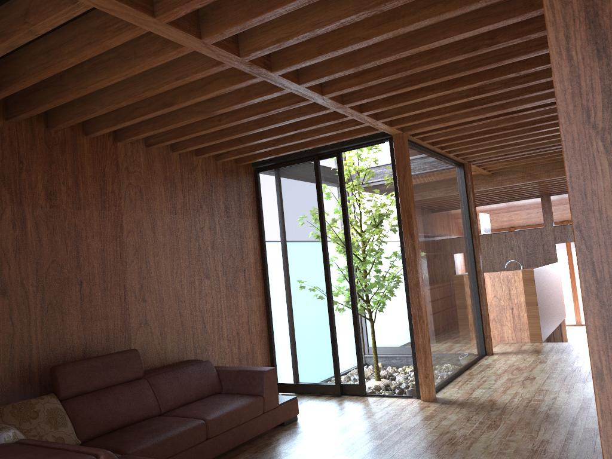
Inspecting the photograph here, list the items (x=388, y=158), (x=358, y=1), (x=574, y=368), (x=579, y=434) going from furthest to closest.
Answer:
(x=388, y=158)
(x=574, y=368)
(x=579, y=434)
(x=358, y=1)

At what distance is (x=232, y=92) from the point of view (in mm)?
3454

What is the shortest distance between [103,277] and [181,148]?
1.29 metres

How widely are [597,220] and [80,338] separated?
3.69 m

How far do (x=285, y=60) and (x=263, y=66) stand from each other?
131 mm

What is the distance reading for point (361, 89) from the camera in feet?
11.8

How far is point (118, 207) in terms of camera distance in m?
3.97

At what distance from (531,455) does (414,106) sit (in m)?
2.47

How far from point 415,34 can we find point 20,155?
254 cm

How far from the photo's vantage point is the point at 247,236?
524cm

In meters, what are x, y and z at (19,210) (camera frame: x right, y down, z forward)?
(-1.85, -0.14, 3.33)

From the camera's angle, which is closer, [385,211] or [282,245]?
[282,245]

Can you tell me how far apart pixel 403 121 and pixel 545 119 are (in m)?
1.41

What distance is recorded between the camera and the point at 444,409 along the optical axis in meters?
4.17

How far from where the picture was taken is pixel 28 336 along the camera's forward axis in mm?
3278

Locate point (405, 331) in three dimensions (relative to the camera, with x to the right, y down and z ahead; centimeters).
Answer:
(116, 127, 679)

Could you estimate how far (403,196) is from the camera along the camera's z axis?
458 cm

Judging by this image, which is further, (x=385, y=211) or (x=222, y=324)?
(x=385, y=211)

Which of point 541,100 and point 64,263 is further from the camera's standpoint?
point 541,100

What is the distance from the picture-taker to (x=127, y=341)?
3.89 meters

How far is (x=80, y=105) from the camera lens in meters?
3.38

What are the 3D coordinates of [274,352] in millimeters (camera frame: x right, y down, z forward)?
(-407, 1205, 5307)

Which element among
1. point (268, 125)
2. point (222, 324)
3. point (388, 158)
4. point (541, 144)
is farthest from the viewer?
point (388, 158)
